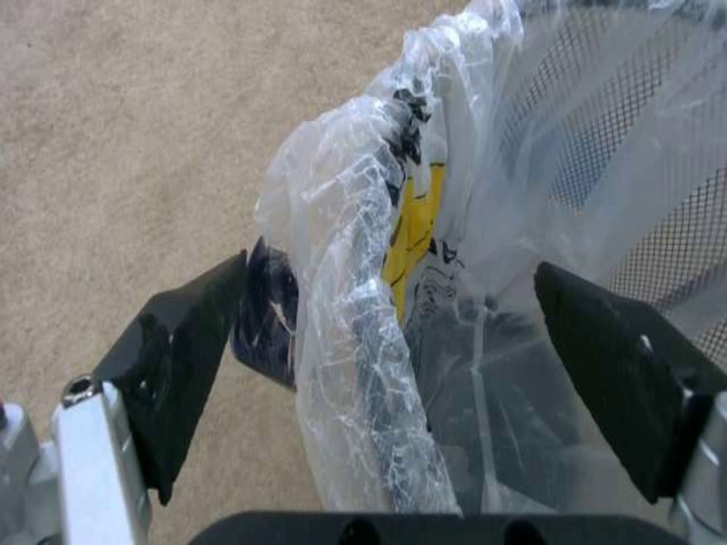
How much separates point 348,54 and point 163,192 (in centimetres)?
27.2

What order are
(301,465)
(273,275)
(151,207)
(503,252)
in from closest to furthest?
(273,275) < (503,252) < (301,465) < (151,207)

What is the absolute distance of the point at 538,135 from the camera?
228 mm

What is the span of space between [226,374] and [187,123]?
0.832ft

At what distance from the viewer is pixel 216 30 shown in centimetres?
51.7

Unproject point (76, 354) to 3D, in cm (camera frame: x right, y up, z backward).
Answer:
(-29.5, -6.1, -37.4)

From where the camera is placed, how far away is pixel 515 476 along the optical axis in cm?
32.7

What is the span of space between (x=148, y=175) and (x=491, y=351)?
419mm

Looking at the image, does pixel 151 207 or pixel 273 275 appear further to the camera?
pixel 151 207

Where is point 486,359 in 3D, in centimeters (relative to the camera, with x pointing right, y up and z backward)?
(11.1, -5.8, -34.1)

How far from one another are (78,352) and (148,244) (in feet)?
0.354

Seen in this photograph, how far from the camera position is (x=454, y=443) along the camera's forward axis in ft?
1.126

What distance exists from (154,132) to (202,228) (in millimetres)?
124

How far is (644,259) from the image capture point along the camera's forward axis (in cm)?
23.2

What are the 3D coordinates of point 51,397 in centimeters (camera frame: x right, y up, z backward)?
(-30.8, -9.0, -36.1)

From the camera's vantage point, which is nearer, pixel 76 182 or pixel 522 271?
pixel 522 271

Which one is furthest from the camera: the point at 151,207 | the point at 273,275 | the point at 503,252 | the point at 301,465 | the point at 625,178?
the point at 151,207

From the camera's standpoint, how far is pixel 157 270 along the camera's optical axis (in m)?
0.417

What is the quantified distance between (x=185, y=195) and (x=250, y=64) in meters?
0.163

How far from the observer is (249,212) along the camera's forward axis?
1.466 feet

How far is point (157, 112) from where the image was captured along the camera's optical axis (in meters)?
0.475

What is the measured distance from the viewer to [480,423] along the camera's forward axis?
340mm

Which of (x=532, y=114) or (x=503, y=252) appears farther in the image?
(x=503, y=252)
